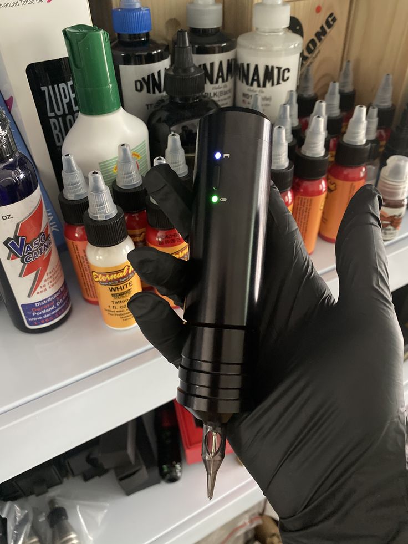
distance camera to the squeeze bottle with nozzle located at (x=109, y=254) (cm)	45
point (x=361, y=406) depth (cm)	40
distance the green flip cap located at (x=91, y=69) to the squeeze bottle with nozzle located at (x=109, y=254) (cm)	14
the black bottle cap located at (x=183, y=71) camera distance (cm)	49
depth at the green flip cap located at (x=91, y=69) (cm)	45
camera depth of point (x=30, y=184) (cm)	43
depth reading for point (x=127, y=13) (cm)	49
